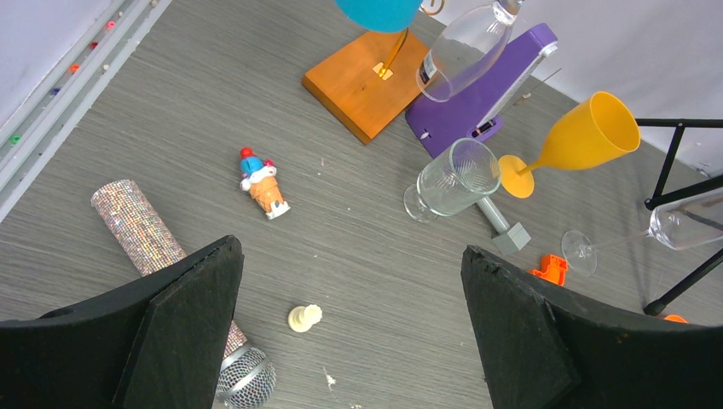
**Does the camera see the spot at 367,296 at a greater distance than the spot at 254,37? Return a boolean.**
False

